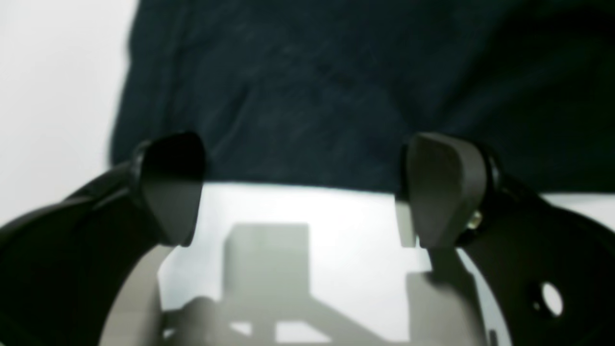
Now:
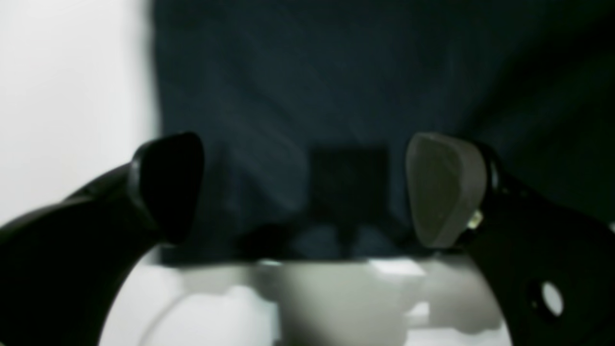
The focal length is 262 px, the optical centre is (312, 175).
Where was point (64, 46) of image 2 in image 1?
out of view
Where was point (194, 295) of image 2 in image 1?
hidden
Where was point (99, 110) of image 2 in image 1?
out of view
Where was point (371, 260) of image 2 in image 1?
[373, 193]
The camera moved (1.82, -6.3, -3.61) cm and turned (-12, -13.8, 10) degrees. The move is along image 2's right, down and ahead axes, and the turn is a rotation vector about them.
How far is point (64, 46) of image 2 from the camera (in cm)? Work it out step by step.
Same point in image 1: out of view, so can't triangulate
Estimated depth ≈ 17.3 cm
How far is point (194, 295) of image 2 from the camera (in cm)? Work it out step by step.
Same point in image 1: hidden, so can't triangulate
Estimated depth ≈ 15.7 cm
